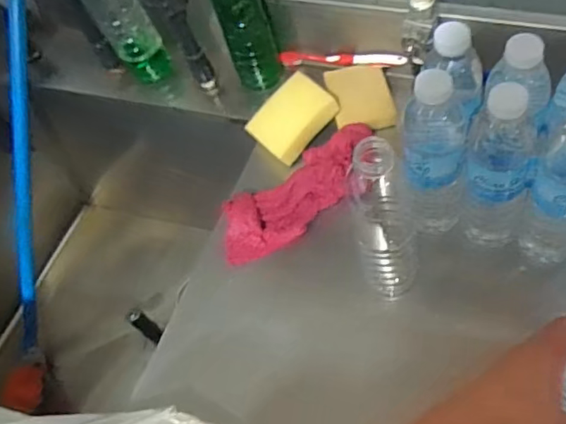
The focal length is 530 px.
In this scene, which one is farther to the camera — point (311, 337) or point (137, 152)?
point (137, 152)

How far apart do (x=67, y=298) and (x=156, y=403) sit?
0.586m

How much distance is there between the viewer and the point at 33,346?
3.318 feet

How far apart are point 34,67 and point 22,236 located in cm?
26.5

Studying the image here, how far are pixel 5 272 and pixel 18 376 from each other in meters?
0.222

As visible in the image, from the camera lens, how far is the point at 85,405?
1053 mm

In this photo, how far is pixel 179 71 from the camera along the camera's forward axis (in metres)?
0.827

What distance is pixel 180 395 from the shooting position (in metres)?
0.558

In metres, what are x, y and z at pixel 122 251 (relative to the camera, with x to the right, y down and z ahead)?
(-0.309, 0.085, 1.140)

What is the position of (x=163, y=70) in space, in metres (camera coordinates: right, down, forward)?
(-0.160, -0.197, 0.829)

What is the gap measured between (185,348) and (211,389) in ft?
0.170

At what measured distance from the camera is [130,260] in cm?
113.6

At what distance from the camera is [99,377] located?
107.4cm

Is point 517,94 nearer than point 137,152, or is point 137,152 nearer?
point 517,94

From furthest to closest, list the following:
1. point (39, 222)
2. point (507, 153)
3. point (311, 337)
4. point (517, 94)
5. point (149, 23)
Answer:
point (39, 222) > point (149, 23) > point (311, 337) > point (507, 153) > point (517, 94)

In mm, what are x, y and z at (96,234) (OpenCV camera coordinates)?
(-355, 52, 1140)

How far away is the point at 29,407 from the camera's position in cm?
95.5

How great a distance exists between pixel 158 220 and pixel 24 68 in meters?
0.384

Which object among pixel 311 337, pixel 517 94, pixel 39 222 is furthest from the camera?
pixel 39 222

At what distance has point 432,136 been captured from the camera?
465 millimetres

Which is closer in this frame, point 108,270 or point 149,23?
point 149,23

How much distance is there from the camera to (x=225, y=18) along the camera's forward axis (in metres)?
0.701

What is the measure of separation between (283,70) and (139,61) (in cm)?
19.7
